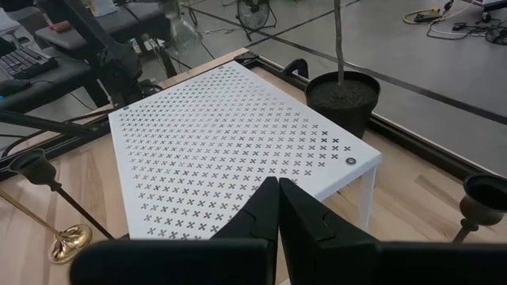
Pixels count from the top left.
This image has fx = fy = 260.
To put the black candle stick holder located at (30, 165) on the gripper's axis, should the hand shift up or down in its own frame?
down
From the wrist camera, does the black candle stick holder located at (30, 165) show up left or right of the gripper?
left
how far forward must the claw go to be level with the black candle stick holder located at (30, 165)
12.8 cm
